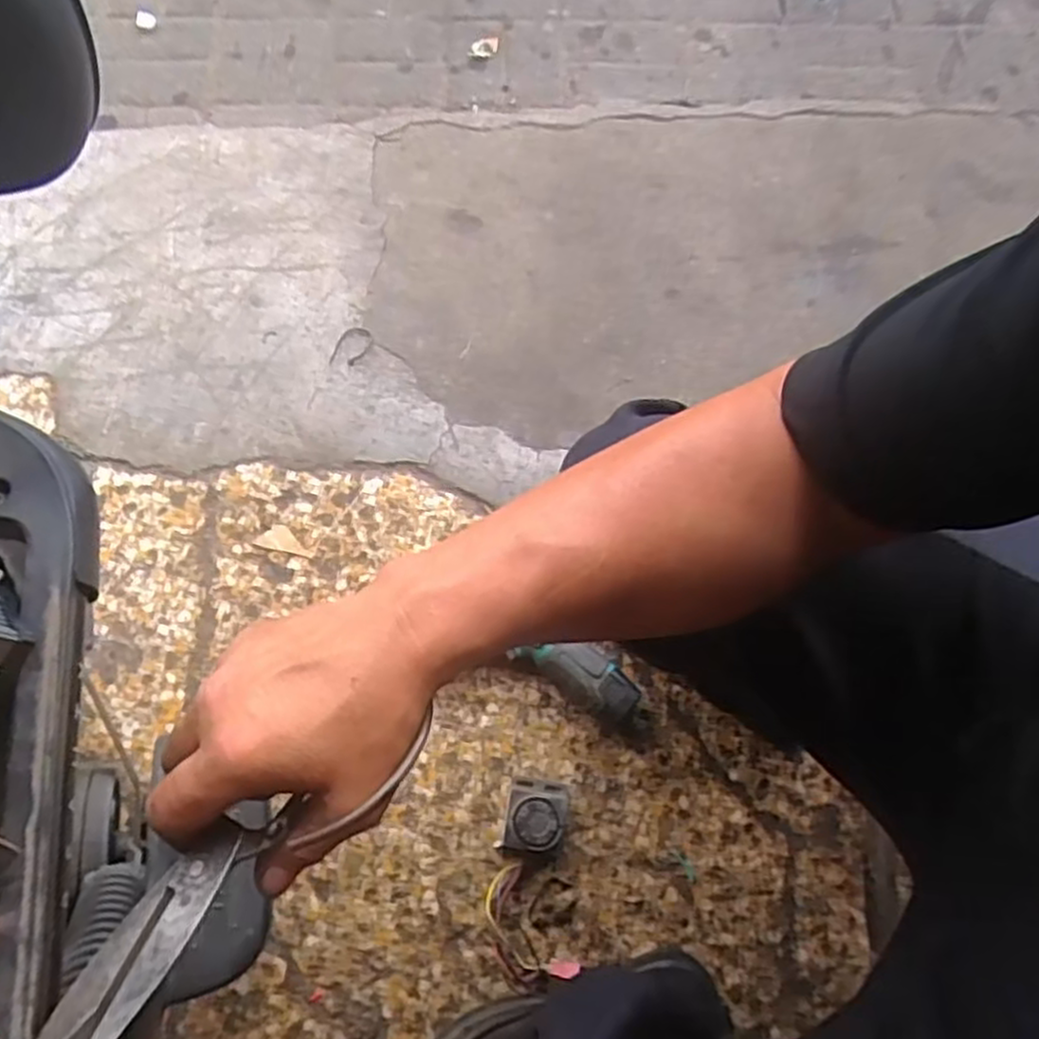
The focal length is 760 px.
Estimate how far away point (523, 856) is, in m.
0.685
